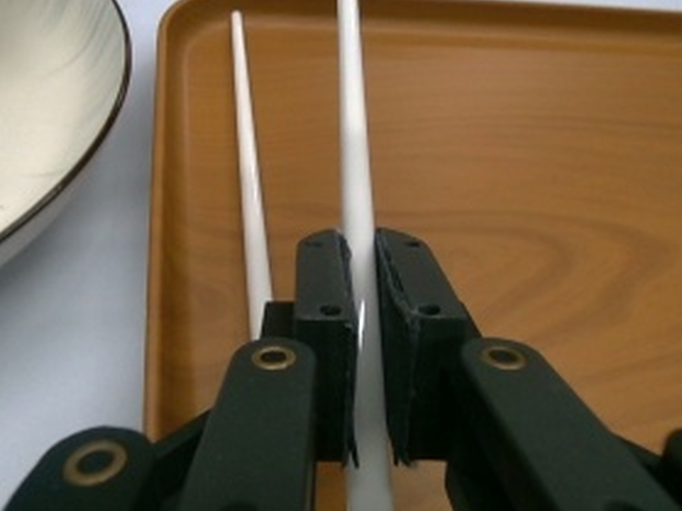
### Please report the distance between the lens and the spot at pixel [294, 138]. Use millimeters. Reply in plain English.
Looking through the camera, the spot at pixel [294, 138] is about 171 mm away.

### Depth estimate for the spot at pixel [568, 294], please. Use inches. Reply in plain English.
The spot at pixel [568, 294] appears at a camera distance of 6.1 in.

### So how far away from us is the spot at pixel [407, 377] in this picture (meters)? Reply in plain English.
Measured from the camera, the spot at pixel [407, 377] is 0.080 m away.

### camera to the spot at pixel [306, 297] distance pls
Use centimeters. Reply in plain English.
In this image, the depth of the spot at pixel [306, 297] is roughly 8.4 cm.

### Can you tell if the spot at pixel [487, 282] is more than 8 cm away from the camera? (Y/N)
Y

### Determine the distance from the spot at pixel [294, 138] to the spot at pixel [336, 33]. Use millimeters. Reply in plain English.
A string stretched from the spot at pixel [294, 138] to the spot at pixel [336, 33] would measure 65 mm.

